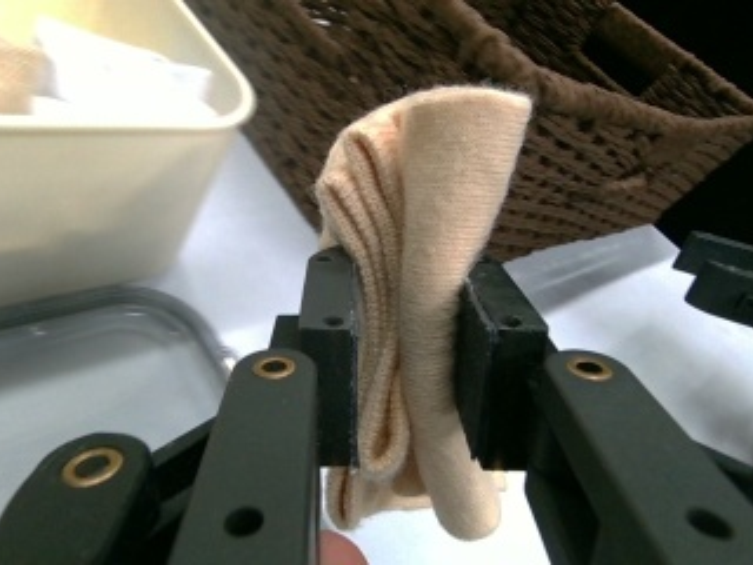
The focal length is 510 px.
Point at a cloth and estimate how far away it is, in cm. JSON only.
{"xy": [415, 175], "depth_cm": 9.1}
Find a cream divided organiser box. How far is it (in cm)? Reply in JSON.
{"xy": [12, 208], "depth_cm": 12.9}
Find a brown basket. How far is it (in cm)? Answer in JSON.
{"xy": [641, 121], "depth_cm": 22.9}
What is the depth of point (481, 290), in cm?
8.9
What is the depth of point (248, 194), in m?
0.256
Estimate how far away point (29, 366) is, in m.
0.153
